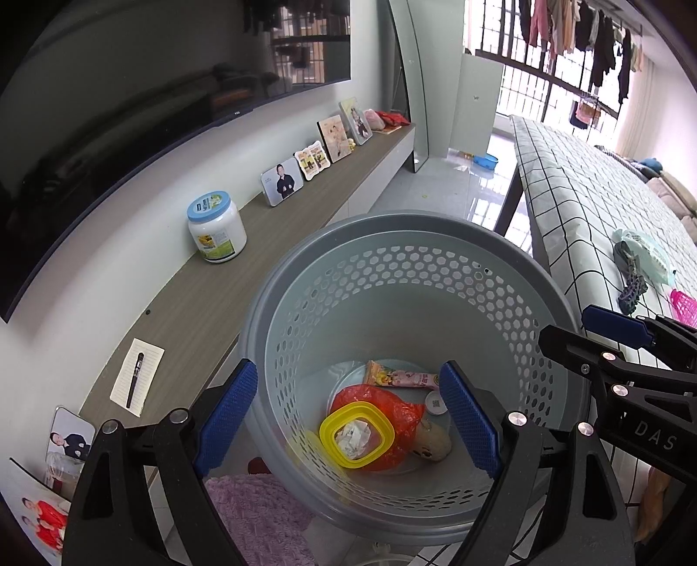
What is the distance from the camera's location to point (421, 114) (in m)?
1.658

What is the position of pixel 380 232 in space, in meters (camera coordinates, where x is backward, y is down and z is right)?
(-0.247, -0.056, 0.031)

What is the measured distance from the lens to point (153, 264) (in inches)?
22.28

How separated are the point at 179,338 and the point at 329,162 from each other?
862 millimetres

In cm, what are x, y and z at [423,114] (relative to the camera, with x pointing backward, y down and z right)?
(-170.1, -138.8, 59.0)

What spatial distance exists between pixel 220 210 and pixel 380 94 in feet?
5.285

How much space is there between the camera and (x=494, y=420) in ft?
0.225

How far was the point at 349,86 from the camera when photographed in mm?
1106

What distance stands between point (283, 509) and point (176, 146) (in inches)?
29.49

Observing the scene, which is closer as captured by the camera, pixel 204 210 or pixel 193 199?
pixel 204 210

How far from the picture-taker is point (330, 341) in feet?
0.989

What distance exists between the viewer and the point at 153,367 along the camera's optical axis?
470 millimetres

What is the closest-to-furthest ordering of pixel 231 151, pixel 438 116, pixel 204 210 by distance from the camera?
pixel 204 210
pixel 231 151
pixel 438 116

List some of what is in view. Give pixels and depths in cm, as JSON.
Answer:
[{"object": "grey perforated waste basket", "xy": [414, 226], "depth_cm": 24.5}, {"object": "yellow-rimmed plastic container", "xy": [356, 439], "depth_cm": 24.4}, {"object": "jar", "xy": [215, 226], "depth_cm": 58.2}, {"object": "plush toy", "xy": [431, 442], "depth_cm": 28.9}, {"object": "red plastic bag", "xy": [392, 409], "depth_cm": 26.3}, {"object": "pink snack wrapper", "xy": [405, 378], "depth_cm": 37.7}]

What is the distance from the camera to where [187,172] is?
1.870 ft

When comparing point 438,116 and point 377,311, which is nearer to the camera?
point 377,311

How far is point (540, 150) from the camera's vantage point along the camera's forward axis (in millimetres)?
374

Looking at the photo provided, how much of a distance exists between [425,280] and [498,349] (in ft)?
0.378
